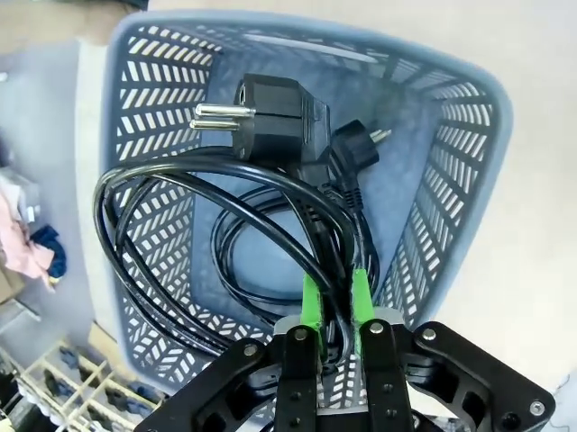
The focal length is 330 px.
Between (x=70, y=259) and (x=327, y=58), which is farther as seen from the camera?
(x=70, y=259)

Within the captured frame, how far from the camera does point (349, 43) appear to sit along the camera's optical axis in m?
0.140

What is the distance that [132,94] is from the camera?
190mm

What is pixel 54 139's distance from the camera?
1505 mm

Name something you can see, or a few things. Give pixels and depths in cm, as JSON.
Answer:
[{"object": "basket", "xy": [470, 99], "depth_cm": 15.6}]

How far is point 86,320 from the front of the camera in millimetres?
2039

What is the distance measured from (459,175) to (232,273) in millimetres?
248

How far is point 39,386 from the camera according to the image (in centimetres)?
184.9

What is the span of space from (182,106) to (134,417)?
8.727 ft

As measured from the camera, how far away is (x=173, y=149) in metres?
0.258

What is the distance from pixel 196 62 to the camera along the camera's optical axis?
241mm

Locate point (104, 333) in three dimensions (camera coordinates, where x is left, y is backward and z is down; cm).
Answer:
(130.0, -195.0, 79.0)

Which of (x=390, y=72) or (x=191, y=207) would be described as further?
(x=191, y=207)

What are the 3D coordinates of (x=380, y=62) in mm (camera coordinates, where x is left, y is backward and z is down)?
(-52, -167, -91)

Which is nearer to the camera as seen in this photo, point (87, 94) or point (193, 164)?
point (193, 164)

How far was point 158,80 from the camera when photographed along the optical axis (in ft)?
0.681

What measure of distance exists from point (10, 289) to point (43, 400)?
0.996 metres

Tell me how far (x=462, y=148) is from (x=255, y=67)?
18.1 cm
